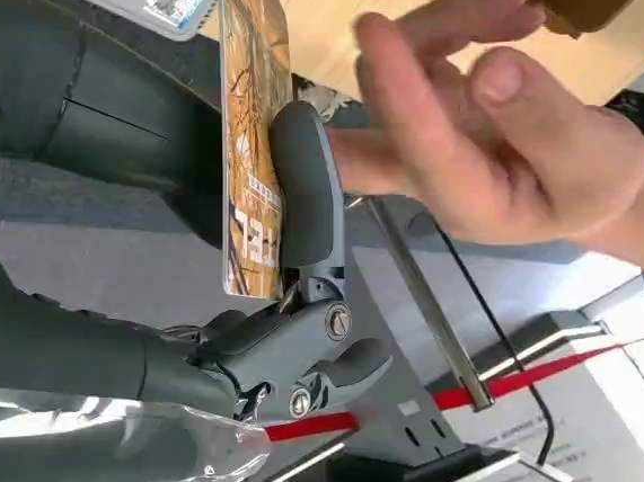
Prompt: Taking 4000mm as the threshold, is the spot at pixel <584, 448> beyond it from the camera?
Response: yes

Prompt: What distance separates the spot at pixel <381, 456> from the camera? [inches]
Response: ~43.3in

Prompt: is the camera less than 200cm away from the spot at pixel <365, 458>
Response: yes

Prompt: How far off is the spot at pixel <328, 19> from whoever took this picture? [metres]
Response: ~0.330m

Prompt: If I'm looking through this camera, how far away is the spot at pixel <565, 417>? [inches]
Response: ~189.9in

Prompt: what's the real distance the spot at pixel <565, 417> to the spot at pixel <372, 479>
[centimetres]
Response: ~455.0cm

